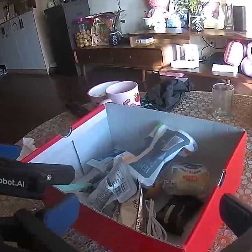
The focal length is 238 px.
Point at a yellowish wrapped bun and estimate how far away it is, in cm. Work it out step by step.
Location: (187, 178)
Endpoints: (181, 195), (188, 163)
Apparent span = sqrt((188 - 181)^2 + (195 - 163)^2) = 33 px
Real span ≈ 4.8 cm
Depth = focal length * real span / apparent span = 238 * 4.8 / 33 = 34.6 cm
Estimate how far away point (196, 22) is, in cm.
166.2
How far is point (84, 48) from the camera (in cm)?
235.6
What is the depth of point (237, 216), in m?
0.104
